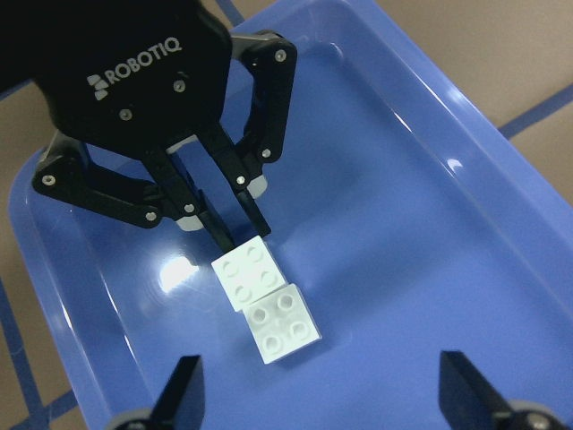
[request] What's the actual width across the white block at pixel (x=279, y=320)? (in millimetres)
[reply] The white block at pixel (x=279, y=320) measures 31 mm across.
